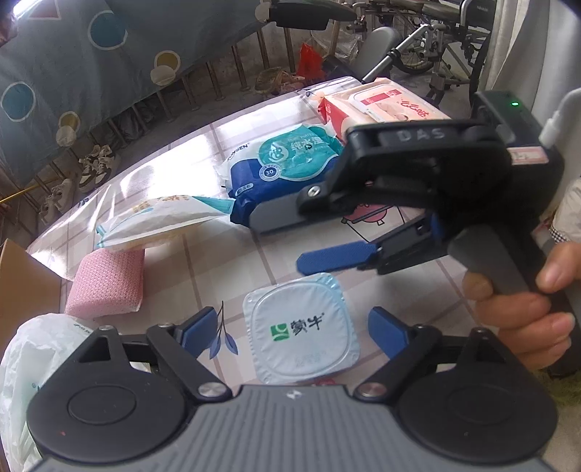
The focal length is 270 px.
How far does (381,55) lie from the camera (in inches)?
24.07

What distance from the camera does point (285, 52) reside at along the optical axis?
3.798 feet

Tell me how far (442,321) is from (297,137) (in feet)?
0.711

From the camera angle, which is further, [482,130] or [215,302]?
[215,302]

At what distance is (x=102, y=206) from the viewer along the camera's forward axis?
0.326 metres

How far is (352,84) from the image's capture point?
37.2 cm

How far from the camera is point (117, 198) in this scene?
1.072ft

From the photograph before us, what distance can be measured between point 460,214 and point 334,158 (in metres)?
0.156

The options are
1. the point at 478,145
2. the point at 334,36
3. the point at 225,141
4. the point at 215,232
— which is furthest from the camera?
the point at 334,36

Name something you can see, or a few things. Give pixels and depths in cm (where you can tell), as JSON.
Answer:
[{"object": "white plastic bag", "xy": [29, 356]}, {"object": "yogurt cup", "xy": [301, 330]}, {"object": "red-and-pink wipes pack", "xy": [381, 105], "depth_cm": 26.1}, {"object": "white tissue pack", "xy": [156, 218], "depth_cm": 20.8}, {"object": "pink sponge", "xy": [109, 287], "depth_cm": 21.0}, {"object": "blue-and-teal wipes pack", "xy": [283, 163], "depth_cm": 24.4}]

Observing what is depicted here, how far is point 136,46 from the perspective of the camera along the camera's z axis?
76.3 centimetres

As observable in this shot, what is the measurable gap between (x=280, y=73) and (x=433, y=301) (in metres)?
1.183

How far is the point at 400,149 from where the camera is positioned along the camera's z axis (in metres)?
0.079

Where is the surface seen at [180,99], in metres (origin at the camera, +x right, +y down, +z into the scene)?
(-0.564, -0.748, 1.139)

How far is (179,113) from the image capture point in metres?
1.189

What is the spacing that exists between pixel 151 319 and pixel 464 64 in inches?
51.28

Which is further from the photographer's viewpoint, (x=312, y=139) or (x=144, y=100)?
(x=144, y=100)

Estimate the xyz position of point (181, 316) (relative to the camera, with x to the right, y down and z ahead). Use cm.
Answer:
(-10.0, 6.3, 22.5)
